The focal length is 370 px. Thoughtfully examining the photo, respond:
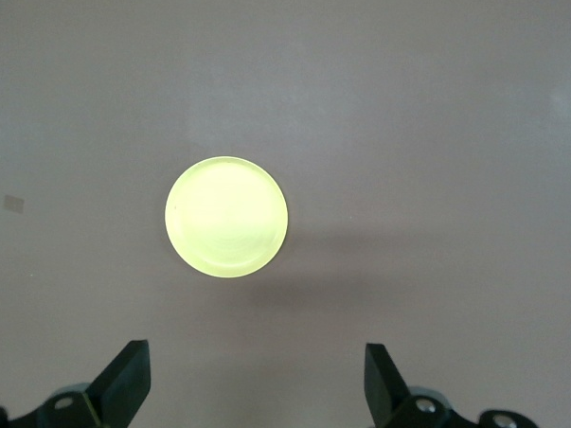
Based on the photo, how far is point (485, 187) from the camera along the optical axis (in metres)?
0.567

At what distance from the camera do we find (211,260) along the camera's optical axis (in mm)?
577

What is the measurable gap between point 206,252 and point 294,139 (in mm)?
223

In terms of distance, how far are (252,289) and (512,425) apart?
0.512 metres

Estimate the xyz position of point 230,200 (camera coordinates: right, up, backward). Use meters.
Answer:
(-0.085, 0.021, -0.568)

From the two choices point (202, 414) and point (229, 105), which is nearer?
point (229, 105)

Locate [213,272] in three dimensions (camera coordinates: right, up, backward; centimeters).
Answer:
(-11.3, -9.1, -57.3)

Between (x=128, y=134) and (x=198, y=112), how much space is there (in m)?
0.114

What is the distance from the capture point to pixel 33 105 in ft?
1.820

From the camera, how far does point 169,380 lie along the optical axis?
605mm

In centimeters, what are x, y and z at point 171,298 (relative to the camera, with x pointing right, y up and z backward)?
(-18.4, -13.7, -58.9)

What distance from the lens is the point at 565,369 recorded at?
0.595 m

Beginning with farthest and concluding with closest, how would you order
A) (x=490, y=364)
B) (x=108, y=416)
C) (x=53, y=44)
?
(x=490, y=364) → (x=53, y=44) → (x=108, y=416)

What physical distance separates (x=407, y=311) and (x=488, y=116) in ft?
1.068

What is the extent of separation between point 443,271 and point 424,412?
1.732 ft

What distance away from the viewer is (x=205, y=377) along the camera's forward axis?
0.604 m

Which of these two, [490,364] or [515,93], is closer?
[515,93]

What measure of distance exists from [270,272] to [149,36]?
1.317 feet

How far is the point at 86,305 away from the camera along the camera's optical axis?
0.591 m

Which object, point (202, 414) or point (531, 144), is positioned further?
point (202, 414)

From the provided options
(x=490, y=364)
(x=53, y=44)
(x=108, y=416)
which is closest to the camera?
(x=108, y=416)

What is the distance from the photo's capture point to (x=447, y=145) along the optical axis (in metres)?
0.560

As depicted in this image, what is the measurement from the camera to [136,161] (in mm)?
564
